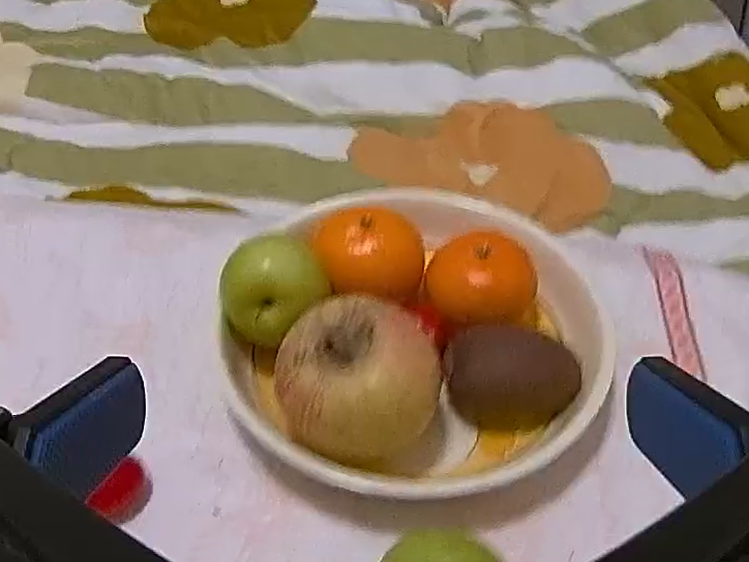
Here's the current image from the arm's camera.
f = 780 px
Question: Camera distance of the kiwi at [513, 374] (m)? Round it.
Answer: 0.34

Question: How about the big yellow-red apple at [357, 379], does it exceed 0.04 meters across? (Y/N)
Answer: Y

Question: What distance separates the bowl at [587, 410] from the camera (m)? Round it.
Answer: 0.33

Question: Quick one: depth of the big yellow-red apple at [357, 379] (m)? Round it.
Answer: 0.31

